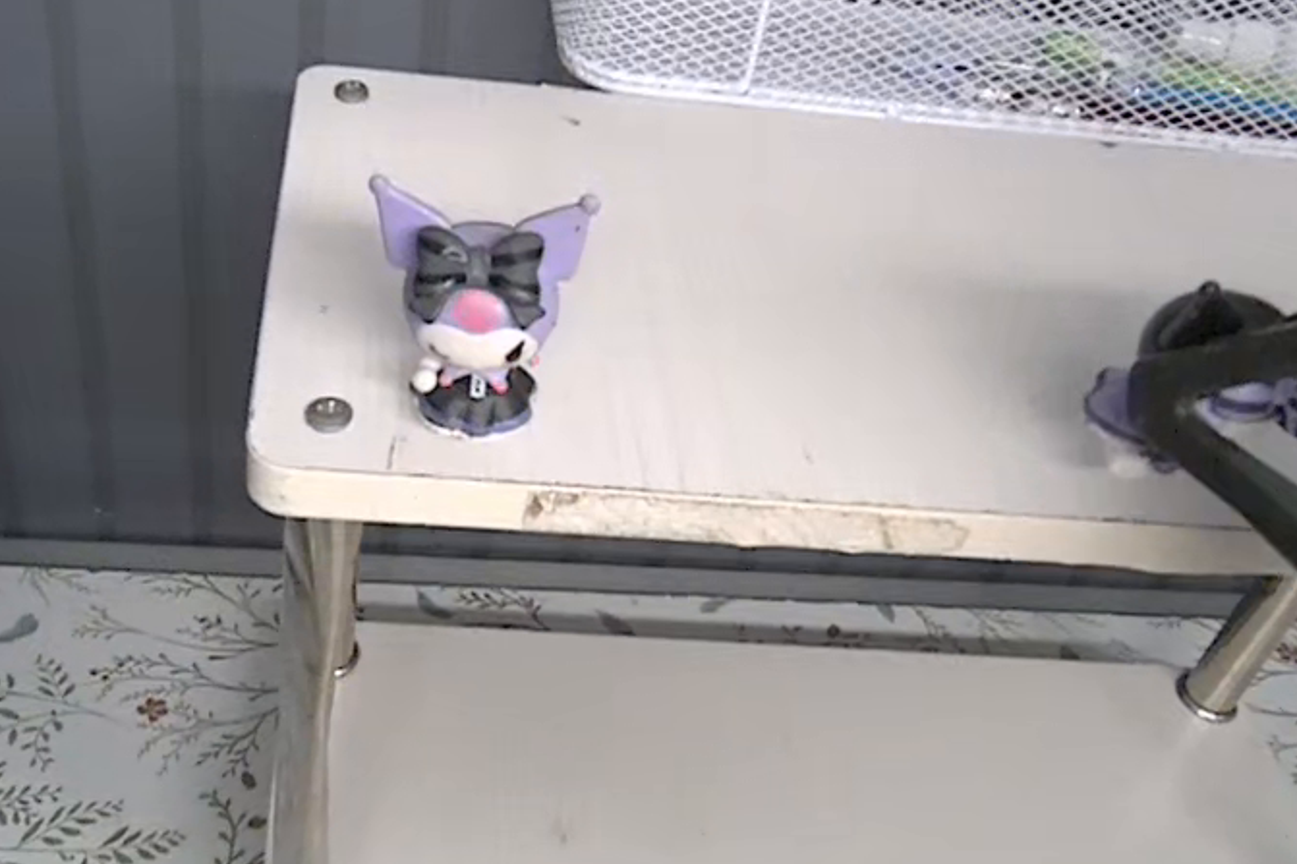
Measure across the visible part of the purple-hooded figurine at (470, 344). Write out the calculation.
True size ≈ 5.3 cm
Opposite edges: (462, 433), (482, 221)
Size in pixels = √((482 - 462)² + (433 - 221)²) = 213 px
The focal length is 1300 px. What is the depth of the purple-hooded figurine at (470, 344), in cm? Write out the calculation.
Depth = focal length × true size / size in pixels = 1300 × 5.3 / 213 = 32.3 cm
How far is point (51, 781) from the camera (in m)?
0.643
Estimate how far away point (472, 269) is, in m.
0.298
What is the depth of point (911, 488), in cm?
34.0
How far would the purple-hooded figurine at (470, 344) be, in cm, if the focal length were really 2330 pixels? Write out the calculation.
Depth = focal length × true size / size in pixels = 2330 × 5.3 / 213 = 58.0 cm
